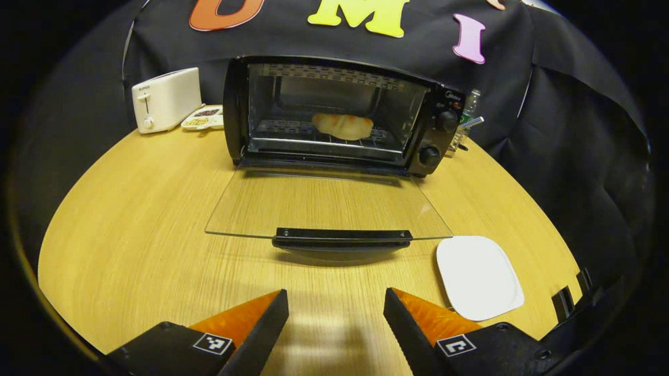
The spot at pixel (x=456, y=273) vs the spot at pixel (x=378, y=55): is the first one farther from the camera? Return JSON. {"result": false}
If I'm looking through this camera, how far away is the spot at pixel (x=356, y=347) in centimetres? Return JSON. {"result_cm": 12.2}
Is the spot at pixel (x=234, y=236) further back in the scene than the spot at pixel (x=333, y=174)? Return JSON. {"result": false}
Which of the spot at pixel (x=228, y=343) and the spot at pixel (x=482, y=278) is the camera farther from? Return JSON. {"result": "spot at pixel (x=482, y=278)"}
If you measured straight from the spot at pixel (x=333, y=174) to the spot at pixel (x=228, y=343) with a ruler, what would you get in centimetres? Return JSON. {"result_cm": 26.6}
